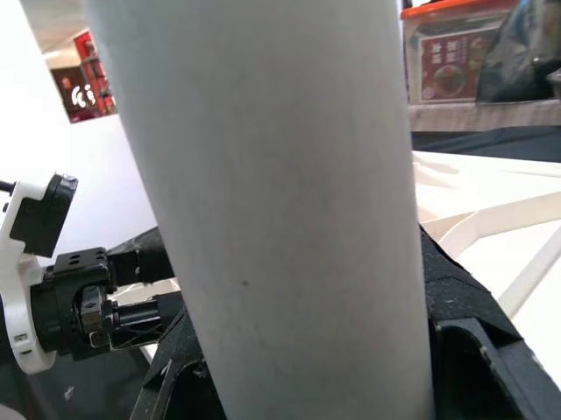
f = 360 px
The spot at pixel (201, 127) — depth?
About 0.051 m.

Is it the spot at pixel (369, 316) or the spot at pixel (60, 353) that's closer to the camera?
It's the spot at pixel (369, 316).

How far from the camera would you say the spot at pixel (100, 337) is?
Around 0.199 m.

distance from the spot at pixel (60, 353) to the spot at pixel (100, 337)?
~0.027 m

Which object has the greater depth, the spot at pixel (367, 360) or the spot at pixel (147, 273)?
That's the spot at pixel (147, 273).

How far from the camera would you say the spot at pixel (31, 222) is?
The camera is 0.188 m from the spot at pixel (31, 222).

